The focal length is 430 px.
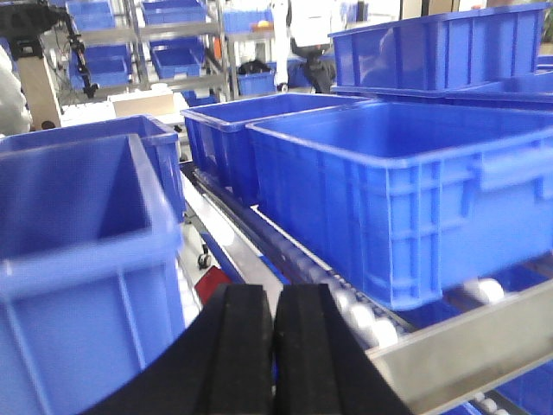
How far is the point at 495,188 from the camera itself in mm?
434

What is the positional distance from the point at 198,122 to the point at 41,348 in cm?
78.0

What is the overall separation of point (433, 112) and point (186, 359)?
2.459 ft

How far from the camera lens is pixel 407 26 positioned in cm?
96.1

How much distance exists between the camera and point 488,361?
1.430ft

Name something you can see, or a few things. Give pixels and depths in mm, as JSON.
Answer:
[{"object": "blue bin", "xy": [406, 194], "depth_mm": 417}, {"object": "roller track", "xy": [363, 316], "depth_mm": 466}]

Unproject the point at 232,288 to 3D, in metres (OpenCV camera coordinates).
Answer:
(-0.009, 0.026, 0.112)

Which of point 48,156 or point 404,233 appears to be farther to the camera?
point 48,156

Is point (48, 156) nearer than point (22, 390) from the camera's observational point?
No

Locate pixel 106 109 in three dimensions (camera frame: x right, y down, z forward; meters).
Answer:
(-0.700, -0.346, 1.876)

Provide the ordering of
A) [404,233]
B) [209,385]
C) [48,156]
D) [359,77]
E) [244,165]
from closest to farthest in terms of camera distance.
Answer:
[209,385] < [404,233] < [48,156] < [244,165] < [359,77]

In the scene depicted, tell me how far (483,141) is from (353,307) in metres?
0.358

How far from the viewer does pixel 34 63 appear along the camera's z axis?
58.68 inches

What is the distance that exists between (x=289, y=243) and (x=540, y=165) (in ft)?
1.123

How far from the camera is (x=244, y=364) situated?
83 millimetres

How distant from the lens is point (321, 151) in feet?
1.631

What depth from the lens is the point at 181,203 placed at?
0.791 meters

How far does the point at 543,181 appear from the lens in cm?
46.1
